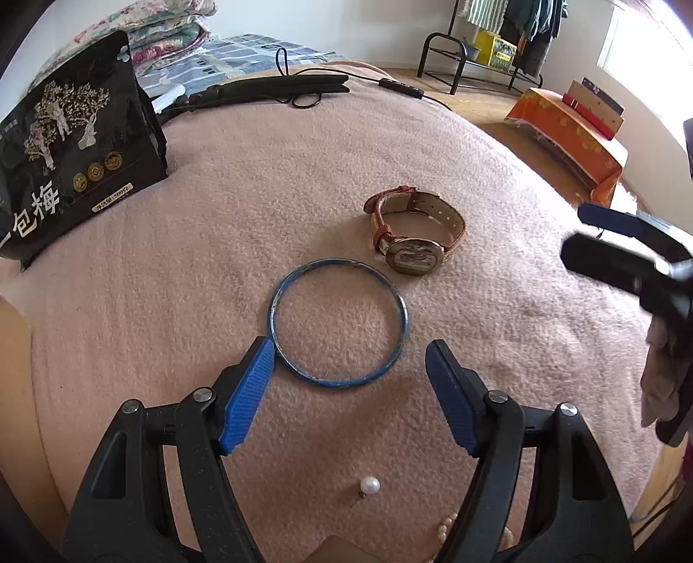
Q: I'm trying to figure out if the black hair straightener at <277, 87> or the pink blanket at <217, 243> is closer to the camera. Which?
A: The closer one is the pink blanket.
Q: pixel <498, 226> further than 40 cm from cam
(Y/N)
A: N.
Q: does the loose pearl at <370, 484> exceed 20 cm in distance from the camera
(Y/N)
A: N.
